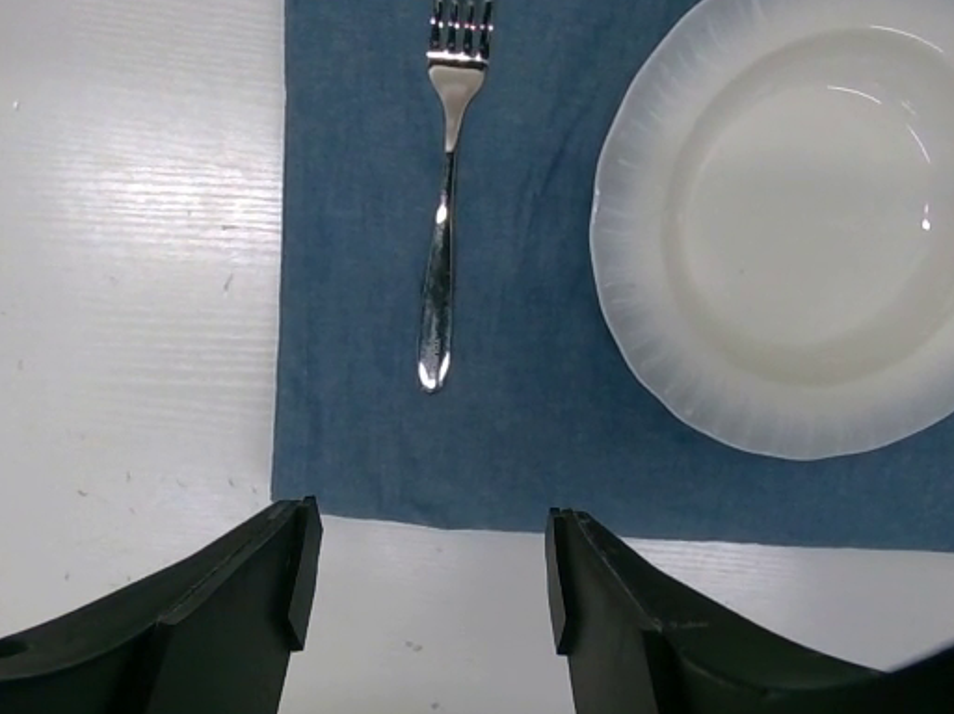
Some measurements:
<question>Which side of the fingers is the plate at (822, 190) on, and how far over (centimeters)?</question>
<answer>right 16.9 centimeters</answer>
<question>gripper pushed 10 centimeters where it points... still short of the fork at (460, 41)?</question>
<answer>yep</answer>
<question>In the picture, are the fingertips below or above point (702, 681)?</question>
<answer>above</answer>
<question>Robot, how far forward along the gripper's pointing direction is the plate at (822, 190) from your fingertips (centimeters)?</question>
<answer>21.5 centimeters</answer>
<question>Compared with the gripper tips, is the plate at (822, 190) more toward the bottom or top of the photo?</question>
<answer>top</answer>
